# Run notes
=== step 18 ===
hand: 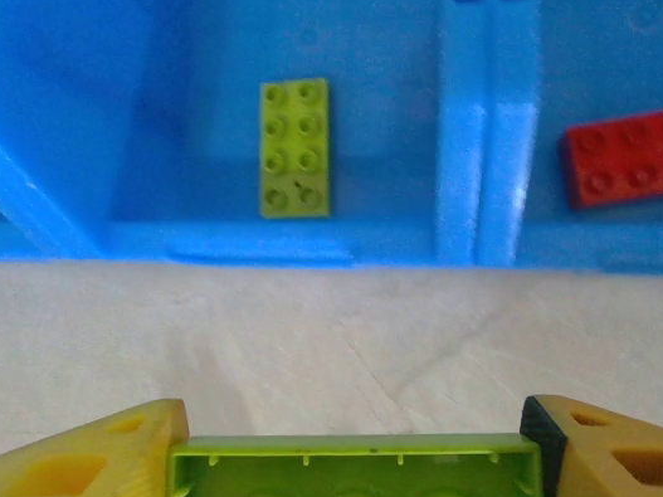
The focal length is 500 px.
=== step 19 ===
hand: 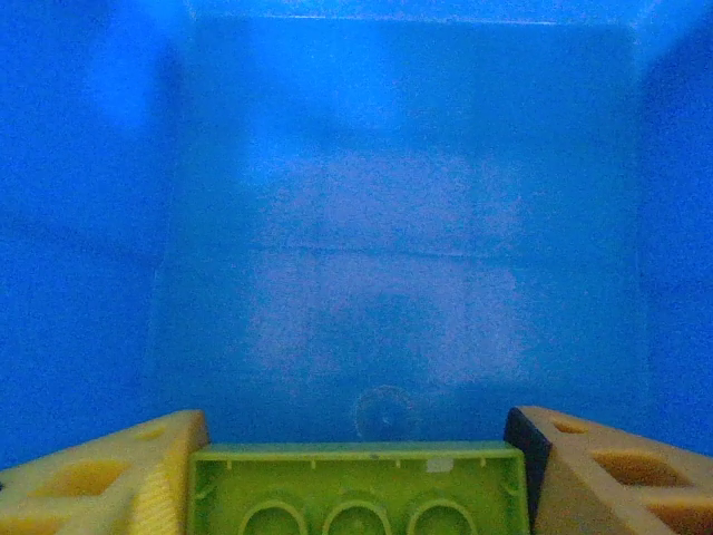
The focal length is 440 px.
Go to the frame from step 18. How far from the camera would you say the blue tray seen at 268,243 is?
The camera is separated from the blue tray seen at 268,243 by 182 mm.
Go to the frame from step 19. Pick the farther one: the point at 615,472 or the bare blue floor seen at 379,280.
Of the two, the point at 615,472 and the bare blue floor seen at 379,280, the farther is the bare blue floor seen at 379,280.
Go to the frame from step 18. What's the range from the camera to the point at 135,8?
The estimated depth of the point at 135,8 from the camera is 213 mm.
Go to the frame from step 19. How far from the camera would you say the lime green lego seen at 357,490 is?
Relative to the camera, the lime green lego seen at 357,490 sits at a depth of 79 mm.
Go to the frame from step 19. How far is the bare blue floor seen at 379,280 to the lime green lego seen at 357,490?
The actual distance between the bare blue floor seen at 379,280 and the lime green lego seen at 357,490 is close to 53 mm.
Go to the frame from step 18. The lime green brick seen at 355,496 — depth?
Relative to the camera, the lime green brick seen at 355,496 sits at a depth of 78 mm.
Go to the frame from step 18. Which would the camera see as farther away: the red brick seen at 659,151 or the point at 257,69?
Of the red brick seen at 659,151 and the point at 257,69, the one sitting further away is the point at 257,69.
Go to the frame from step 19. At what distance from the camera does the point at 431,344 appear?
The point at 431,344 has a depth from the camera of 113 mm.
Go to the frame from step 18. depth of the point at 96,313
The point at 96,313 appears at a camera distance of 258 mm.
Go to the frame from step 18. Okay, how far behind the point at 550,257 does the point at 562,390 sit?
The extra depth of the point at 562,390 over the point at 550,257 is 47 mm.
